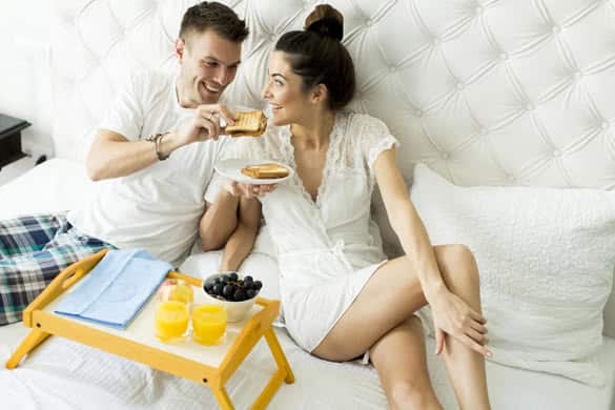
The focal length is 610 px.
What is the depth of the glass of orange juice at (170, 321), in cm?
141.7
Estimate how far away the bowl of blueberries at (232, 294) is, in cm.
150.0
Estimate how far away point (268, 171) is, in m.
1.718
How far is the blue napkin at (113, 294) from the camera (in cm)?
157.1
